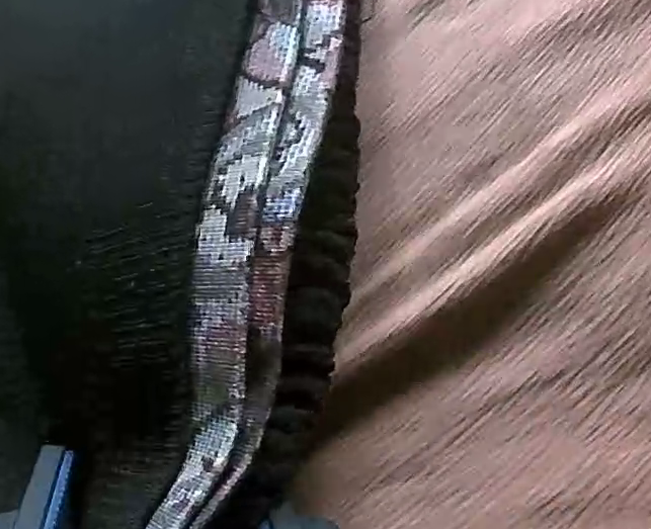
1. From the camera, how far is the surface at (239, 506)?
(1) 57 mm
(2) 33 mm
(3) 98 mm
3
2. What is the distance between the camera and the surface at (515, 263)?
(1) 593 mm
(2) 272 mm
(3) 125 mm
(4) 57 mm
3
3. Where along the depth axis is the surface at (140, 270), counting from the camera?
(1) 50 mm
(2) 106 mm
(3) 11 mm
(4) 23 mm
2
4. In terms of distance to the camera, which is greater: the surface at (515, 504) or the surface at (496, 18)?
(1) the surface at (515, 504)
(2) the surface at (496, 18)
2
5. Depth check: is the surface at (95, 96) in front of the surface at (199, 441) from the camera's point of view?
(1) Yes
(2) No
2
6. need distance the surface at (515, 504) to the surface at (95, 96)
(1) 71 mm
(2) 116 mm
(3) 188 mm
2
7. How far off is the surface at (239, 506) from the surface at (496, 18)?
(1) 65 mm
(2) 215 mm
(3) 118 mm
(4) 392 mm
3
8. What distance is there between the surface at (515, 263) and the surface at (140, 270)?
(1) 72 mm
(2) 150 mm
1
